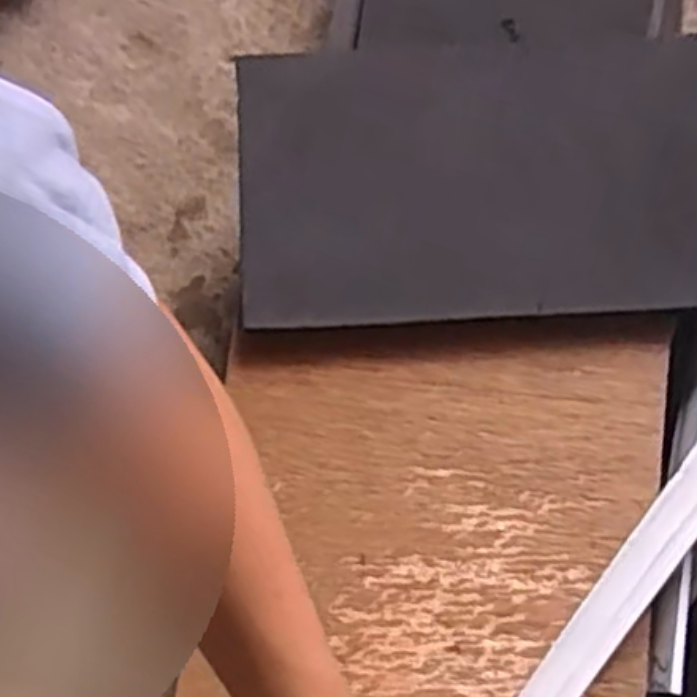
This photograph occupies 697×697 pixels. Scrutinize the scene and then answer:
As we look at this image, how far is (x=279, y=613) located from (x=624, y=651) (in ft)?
0.671

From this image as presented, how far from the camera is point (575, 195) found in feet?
1.667

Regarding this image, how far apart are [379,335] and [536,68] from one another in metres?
0.174

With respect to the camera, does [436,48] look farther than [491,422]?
Yes

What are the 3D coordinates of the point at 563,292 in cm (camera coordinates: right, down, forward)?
(10.7, -2.8, 48.8)

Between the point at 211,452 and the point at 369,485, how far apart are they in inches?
6.89

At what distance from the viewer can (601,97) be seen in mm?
533

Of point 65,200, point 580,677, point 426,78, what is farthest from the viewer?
point 426,78

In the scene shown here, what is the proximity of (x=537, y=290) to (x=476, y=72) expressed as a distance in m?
0.137

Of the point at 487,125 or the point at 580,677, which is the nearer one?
the point at 580,677

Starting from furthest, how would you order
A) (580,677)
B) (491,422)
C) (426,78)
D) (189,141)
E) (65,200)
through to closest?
1. (189,141)
2. (426,78)
3. (491,422)
4. (580,677)
5. (65,200)

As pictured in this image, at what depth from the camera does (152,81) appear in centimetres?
63.6

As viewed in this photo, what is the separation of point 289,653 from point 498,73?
346 mm

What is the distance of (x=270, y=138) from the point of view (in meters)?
0.526

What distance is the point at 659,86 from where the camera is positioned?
1.723ft

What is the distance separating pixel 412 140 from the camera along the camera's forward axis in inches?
20.95

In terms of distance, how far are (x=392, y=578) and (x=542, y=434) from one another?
105 millimetres

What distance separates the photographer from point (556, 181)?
51.4cm

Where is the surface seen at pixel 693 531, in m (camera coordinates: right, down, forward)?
(0.164, 0.087, 0.452)

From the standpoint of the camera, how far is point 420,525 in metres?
0.480

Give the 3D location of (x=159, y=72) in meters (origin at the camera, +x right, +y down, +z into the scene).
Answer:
(-0.118, -0.172, 0.638)

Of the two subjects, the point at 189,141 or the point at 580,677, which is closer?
the point at 580,677

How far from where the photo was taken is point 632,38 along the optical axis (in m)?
0.539
